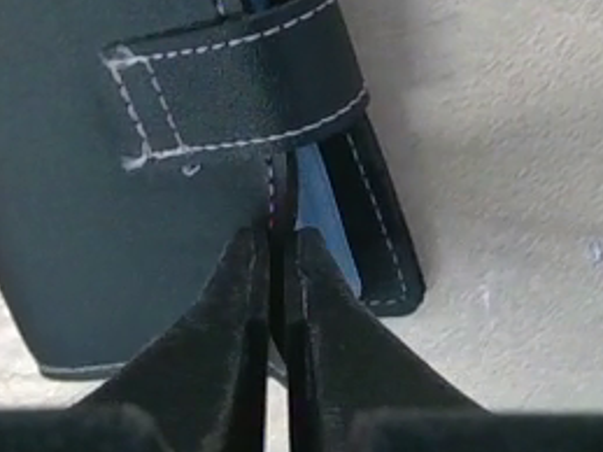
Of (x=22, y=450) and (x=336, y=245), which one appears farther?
(x=336, y=245)

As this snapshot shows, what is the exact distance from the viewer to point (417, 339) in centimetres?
17.0

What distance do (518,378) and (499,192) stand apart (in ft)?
0.117

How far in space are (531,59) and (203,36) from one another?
5.2cm

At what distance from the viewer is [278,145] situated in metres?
0.138

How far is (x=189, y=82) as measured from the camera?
0.454 feet

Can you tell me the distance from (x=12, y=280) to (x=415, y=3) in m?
0.090

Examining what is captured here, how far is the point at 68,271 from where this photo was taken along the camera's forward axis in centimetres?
16.7

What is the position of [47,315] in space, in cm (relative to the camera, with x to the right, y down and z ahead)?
(-4.8, 1.7, 17.4)

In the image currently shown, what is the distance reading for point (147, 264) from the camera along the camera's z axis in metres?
0.160

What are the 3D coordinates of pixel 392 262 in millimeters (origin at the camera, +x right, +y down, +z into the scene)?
(15, 6, 157)

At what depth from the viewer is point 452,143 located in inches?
6.03

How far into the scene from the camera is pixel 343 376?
87 millimetres

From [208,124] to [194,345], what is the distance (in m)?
0.054

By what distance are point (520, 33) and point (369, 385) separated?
0.078 meters

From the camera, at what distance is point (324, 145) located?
14.9 centimetres

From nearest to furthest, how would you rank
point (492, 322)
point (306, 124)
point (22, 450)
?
point (22, 450), point (306, 124), point (492, 322)

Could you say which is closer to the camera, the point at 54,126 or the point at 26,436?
the point at 26,436

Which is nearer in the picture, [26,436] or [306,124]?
[26,436]

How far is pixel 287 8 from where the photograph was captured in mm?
132

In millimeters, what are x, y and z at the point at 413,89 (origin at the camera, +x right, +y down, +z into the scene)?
(19, -23, 152)

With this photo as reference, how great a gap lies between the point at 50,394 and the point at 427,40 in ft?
0.380

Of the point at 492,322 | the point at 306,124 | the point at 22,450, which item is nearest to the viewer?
the point at 22,450
